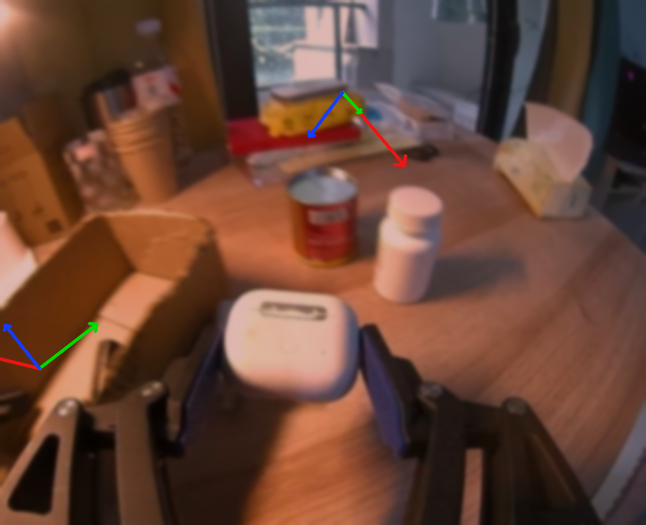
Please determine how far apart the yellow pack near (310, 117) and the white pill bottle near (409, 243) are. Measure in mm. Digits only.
259
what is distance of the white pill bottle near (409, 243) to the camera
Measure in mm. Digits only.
184
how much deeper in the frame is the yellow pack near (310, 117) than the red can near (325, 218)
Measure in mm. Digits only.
146
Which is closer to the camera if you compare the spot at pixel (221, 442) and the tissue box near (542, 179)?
spot at pixel (221, 442)
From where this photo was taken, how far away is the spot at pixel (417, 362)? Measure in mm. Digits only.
185
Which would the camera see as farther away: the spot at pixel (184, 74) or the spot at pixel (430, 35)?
spot at pixel (430, 35)
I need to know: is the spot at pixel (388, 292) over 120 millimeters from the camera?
yes
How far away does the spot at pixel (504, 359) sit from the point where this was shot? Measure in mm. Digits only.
179
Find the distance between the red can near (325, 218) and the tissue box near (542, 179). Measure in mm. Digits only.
271
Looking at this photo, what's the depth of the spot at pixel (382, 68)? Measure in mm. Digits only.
1880
